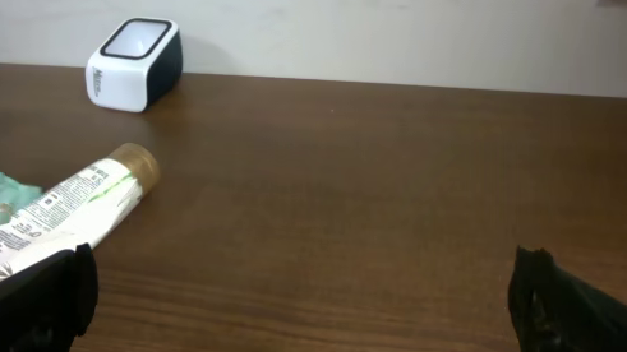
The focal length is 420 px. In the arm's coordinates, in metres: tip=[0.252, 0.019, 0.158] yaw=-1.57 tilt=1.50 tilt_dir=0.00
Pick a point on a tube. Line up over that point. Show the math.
Tube: pixel (81, 209)
Where the gripper would land: below the image
Gap right in the image ~ -0.161 m
Gap up in the image ~ 0.175 m
Image right, in the arm's axes = (cos(yaw), sin(yaw)) = (cos(-1.57), sin(-1.57)) = (0.001, -1.000)
Image up, in the arm's axes = (-sin(yaw), cos(yaw)) = (1.000, 0.001)
Move = gap right * image right + gap up * image up = -0.161 * (0.001, -1.000) + 0.175 * (1.000, 0.001) = (0.175, 0.161) m
Target = tip + move = (0.252, 0.019) + (0.175, 0.161) = (0.427, 0.180) m
Distance to move = sqrt(0.175**2 + 0.161**2) = 0.238 m
Lined up already (within 0.02 m)? 0.238 >= 0.02, so no
